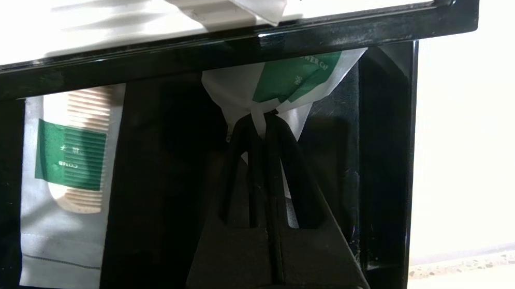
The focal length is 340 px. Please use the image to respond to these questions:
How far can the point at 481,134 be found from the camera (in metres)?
0.178

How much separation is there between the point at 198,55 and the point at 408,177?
0.283 feet

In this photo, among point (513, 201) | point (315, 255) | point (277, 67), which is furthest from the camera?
point (513, 201)

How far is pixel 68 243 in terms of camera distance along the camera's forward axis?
0.513 feet

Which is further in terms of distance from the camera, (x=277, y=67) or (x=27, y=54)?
(x=277, y=67)

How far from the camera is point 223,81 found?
11.8 cm

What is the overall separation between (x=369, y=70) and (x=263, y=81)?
50 millimetres

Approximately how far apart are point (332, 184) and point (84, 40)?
0.396ft

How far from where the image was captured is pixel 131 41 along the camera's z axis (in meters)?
0.087

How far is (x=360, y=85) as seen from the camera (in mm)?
146

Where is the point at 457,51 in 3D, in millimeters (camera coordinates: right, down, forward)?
(94, -44, 164)

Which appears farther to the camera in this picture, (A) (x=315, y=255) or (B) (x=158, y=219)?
(B) (x=158, y=219)

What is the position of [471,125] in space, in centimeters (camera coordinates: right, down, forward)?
(10.8, -1.0, 17.6)

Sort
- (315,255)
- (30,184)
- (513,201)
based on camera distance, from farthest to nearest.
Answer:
(513,201)
(30,184)
(315,255)

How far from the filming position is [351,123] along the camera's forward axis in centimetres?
15.3

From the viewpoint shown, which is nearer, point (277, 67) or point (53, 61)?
point (53, 61)

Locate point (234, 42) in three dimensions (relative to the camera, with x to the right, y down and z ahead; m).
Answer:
(-0.006, -0.027, 0.088)

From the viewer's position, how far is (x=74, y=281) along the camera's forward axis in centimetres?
16.5

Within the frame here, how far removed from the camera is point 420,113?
173mm

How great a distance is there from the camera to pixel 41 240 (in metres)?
0.154

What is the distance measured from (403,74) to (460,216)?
0.117 meters

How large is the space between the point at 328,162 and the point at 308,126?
2.0cm
